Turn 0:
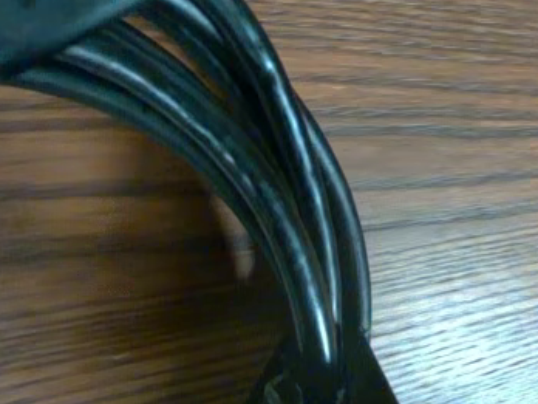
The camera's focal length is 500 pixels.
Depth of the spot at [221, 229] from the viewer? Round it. 10 cm
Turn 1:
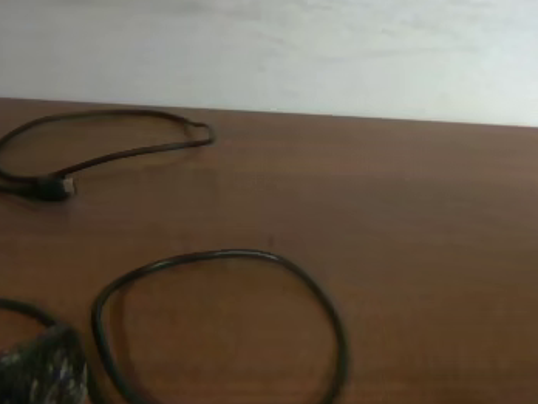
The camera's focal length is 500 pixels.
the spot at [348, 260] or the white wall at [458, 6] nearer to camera the spot at [348, 260]
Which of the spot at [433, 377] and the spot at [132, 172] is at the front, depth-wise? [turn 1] the spot at [433, 377]
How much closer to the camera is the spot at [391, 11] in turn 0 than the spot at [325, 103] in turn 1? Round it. 50 cm
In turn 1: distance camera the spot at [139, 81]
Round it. 63 cm
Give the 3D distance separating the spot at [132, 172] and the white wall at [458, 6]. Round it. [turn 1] 39 cm
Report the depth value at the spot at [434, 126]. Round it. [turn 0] 12 cm
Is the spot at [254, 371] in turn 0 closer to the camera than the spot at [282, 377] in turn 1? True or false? true
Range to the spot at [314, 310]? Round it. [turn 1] 34 cm
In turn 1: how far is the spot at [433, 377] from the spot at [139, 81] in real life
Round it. 49 cm
